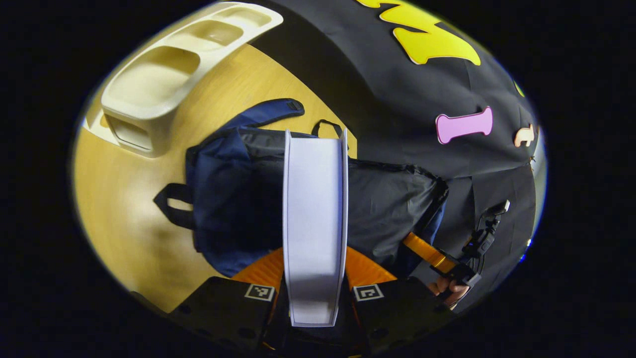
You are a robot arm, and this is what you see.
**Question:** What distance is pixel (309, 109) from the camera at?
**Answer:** About 40 cm from the camera.

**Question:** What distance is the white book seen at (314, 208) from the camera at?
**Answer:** About 10 cm from the camera.

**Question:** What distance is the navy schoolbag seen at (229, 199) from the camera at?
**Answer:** About 21 cm from the camera.

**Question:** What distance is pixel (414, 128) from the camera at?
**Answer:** About 43 cm from the camera.

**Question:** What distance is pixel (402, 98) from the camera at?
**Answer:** About 33 cm from the camera.

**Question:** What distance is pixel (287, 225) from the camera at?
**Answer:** About 10 cm from the camera.

